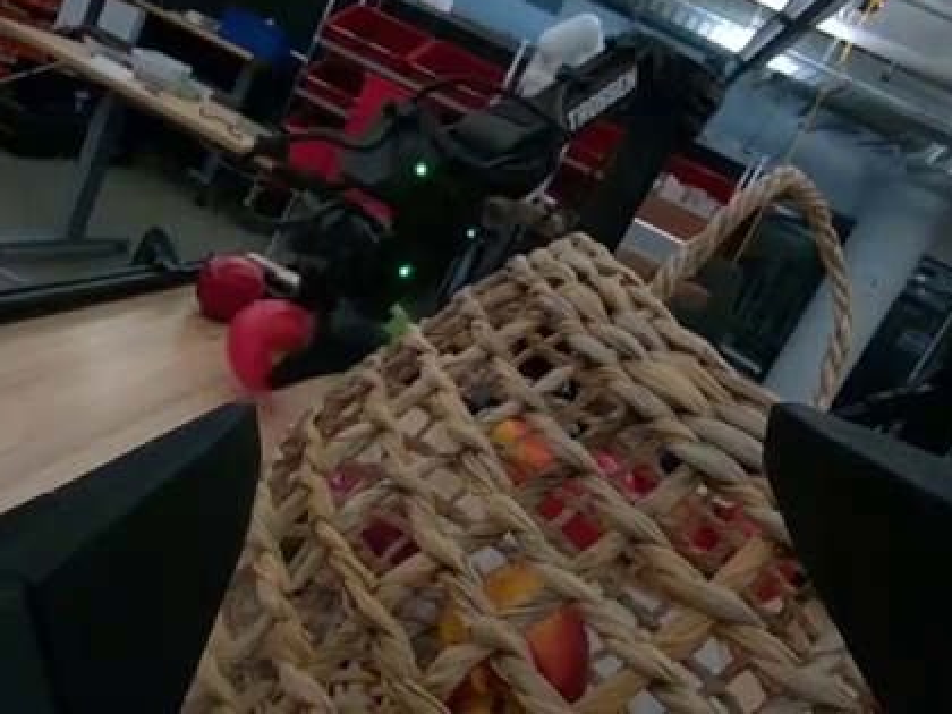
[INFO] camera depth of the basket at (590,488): 0.16 m
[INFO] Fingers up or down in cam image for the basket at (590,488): Down
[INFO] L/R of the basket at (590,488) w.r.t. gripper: Right
